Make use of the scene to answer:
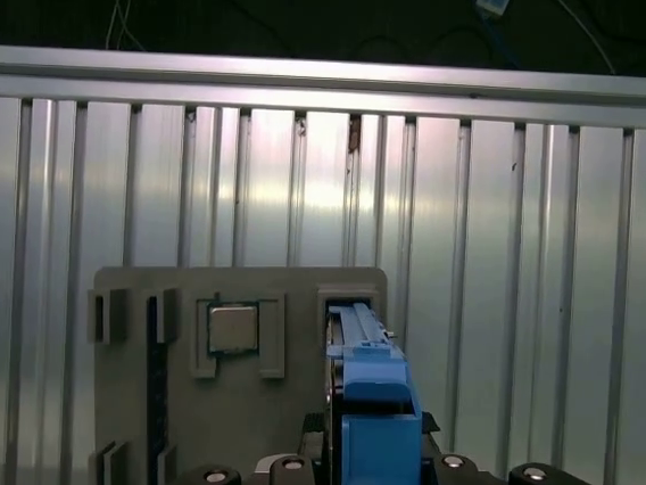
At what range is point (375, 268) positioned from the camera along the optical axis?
31.9 centimetres

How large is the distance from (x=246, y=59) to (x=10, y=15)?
4.111 ft

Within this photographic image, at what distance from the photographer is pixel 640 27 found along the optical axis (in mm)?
1164

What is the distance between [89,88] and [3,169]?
86 millimetres

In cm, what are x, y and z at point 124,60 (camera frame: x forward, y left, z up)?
(33.5, 14.5, 13.2)

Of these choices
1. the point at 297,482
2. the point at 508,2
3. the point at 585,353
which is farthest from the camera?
the point at 508,2

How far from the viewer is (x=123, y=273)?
322mm

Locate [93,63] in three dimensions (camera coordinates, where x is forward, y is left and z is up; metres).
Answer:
(0.335, 0.167, 0.130)

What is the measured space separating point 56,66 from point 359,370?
13.27 inches

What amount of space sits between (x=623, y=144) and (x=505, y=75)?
0.102 metres

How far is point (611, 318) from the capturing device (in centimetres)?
32.1

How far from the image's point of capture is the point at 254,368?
31.7 centimetres

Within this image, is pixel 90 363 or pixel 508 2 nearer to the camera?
pixel 90 363

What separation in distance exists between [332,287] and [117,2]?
4.059 feet

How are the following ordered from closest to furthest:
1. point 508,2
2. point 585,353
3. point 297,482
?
point 297,482 → point 585,353 → point 508,2

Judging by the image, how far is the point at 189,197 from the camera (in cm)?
33.3

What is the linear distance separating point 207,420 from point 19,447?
0.143 m

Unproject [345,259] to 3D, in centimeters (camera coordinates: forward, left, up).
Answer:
(32.8, -1.6, -1.2)

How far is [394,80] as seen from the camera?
1.079 ft

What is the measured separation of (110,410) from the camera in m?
0.319

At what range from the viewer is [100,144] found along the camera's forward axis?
33.5 centimetres

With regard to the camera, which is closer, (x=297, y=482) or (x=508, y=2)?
(x=297, y=482)

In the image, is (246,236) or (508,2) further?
(508,2)
